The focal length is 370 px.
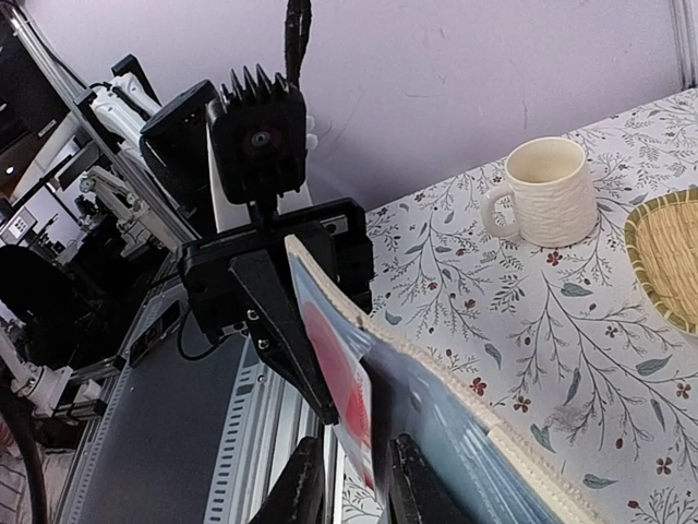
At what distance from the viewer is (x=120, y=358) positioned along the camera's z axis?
66.9 cm

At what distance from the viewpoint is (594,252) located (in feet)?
1.085

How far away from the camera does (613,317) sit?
275 millimetres

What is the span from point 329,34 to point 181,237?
49.3 centimetres

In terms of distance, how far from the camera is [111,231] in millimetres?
3165

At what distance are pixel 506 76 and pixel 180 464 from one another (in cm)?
73.4

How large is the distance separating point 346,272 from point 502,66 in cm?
48.4

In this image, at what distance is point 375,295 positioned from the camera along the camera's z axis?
458 mm

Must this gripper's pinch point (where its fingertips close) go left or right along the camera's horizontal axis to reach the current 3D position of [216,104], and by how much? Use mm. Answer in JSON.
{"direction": "left", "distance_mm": 48}

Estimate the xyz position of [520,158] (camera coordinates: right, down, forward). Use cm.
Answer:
(18.9, -11.2, 37.4)

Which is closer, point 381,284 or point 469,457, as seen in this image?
point 469,457

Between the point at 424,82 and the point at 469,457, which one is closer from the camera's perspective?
the point at 469,457

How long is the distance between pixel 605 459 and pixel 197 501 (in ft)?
1.364

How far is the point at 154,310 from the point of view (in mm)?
771

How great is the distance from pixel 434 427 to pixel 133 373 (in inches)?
28.88

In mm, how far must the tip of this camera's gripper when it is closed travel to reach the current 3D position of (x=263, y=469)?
319

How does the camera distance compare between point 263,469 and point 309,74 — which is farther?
point 309,74

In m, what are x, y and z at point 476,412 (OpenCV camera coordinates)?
(0.023, 0.028, 0.062)

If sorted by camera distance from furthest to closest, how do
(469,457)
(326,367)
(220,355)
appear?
(220,355)
(326,367)
(469,457)

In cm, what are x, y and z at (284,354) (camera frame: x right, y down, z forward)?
(-3.2, 4.6, 17.5)

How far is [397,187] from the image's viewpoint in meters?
0.647

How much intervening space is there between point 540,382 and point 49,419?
103.7 centimetres

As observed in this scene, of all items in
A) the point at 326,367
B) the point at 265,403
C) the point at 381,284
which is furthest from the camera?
the point at 381,284

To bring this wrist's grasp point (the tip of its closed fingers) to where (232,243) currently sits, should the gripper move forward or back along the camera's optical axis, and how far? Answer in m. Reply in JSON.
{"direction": "forward", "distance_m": 0.080}

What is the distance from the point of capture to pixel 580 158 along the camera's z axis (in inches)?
12.74

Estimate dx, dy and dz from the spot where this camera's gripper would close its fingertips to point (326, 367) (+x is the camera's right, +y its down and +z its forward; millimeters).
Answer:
(-10, -14, 35)

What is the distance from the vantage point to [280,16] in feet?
1.514
